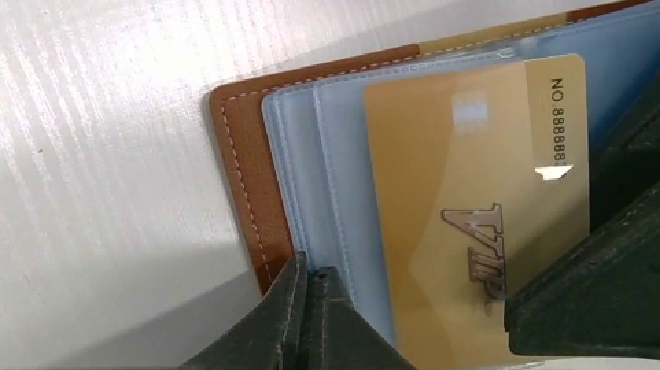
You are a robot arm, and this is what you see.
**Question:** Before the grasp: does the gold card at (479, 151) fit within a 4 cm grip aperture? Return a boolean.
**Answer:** False

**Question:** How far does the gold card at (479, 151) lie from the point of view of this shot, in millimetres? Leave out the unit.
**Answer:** 135

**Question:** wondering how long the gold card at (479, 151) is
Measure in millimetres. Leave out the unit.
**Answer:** 81

